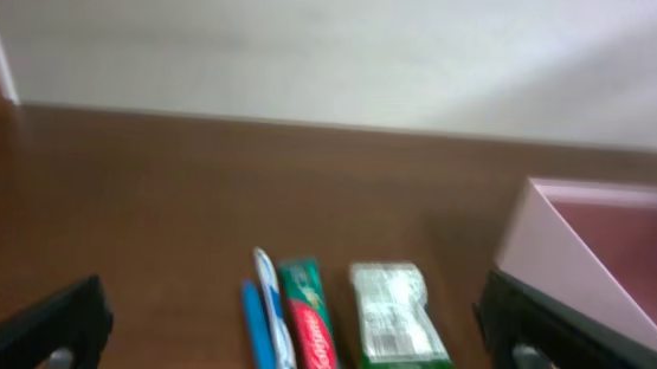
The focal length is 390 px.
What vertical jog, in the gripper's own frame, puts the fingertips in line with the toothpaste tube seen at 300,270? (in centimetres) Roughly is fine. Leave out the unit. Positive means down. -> 16
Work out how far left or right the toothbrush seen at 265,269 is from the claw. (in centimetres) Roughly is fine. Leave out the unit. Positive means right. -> -3
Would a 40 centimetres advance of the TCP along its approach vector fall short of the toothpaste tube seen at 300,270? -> No.
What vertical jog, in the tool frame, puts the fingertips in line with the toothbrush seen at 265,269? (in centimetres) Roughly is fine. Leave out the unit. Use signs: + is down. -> 16
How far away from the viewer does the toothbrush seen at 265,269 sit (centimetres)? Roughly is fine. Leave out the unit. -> 33
